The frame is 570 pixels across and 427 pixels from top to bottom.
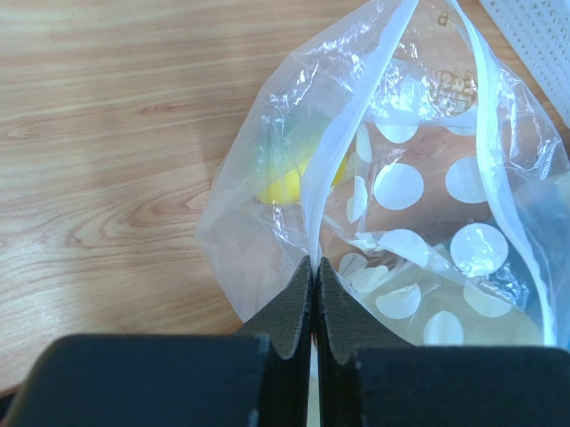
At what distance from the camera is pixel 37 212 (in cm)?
25.0

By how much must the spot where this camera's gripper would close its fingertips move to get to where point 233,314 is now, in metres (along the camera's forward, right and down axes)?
(0.162, -0.052, 0.060)

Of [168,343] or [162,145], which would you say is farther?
[162,145]

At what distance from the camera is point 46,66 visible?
243mm

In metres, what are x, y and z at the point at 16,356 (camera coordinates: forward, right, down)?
(0.254, -0.167, 0.090)

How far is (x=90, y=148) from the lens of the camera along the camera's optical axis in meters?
0.258

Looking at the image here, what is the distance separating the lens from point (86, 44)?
0.250 m

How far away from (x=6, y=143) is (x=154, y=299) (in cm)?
13.3

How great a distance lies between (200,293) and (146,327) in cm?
4.3

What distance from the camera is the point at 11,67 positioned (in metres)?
0.236

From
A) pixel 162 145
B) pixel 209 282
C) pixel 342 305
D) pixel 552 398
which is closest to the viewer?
pixel 552 398

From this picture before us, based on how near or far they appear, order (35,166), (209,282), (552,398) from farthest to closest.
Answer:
(209,282)
(35,166)
(552,398)

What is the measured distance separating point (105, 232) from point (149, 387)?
0.849 ft

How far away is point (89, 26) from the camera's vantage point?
0.250 metres

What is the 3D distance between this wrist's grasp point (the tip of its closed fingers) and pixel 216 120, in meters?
0.177

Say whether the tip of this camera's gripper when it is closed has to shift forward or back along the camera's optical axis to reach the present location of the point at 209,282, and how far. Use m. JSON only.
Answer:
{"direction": "forward", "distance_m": 0.152}

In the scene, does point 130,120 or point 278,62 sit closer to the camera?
point 130,120

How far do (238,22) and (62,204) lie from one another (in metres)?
0.175

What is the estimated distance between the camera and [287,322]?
0.086m

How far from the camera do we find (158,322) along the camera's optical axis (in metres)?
0.288

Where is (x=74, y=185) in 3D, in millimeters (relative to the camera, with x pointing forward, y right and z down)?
(256, -133, -18)

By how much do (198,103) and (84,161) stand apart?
8.4cm

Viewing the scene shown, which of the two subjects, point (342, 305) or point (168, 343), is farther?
point (342, 305)

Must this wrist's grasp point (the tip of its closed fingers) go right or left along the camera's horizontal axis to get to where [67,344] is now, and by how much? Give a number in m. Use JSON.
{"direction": "left", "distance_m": 0.031}

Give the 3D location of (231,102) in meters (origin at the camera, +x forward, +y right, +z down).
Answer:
(0.292, -0.039, -0.083)

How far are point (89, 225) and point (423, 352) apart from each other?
0.269m

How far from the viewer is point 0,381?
9.91 inches
